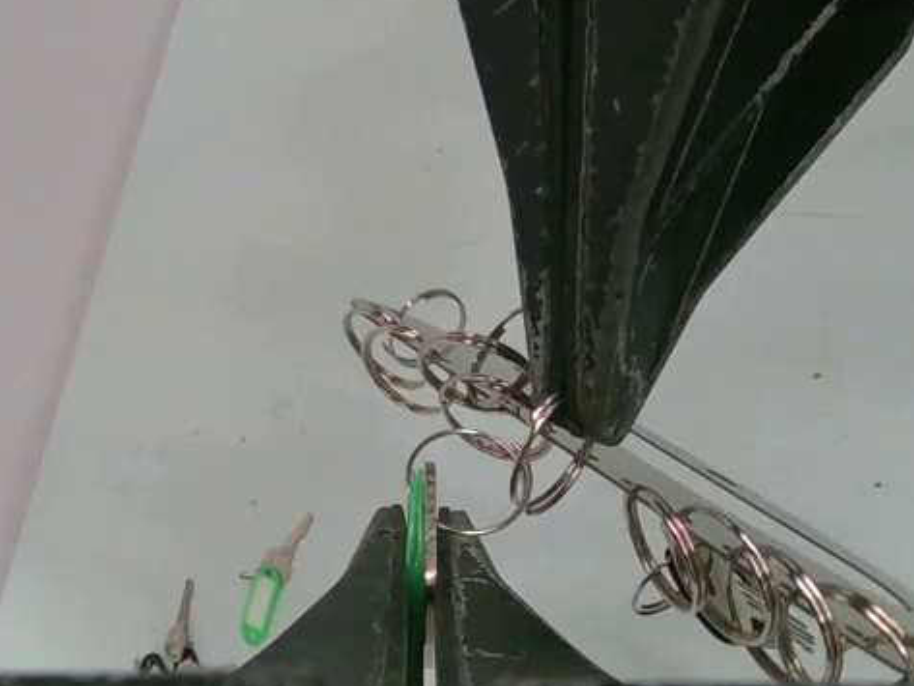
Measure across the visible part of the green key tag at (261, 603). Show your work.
Physical size ≈ 4.8 cm
Opposite edges: (252, 646), (270, 567)
Size in pixels = √((270 - 252)² + (646 - 567)²) = 81 px
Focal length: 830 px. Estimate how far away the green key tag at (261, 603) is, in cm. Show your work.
Depth = focal length · physical size / size in pixels = 830 · 4.8 / 81 = 49.2 cm
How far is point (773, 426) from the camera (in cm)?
35.7
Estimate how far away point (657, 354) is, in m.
0.14
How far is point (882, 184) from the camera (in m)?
0.35
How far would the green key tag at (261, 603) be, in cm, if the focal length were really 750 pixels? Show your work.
Depth = focal length · physical size / size in pixels = 750 · 4.8 / 81 = 44.4 cm
